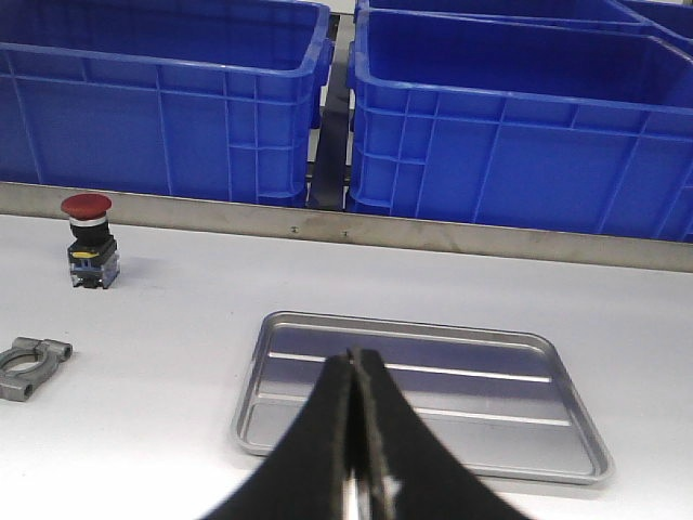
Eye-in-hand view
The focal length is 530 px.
**Question:** Is the grey metal tray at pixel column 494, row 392 less than 12 centimeters from the gripper's fingertips? Yes or no?
**Answer:** No.

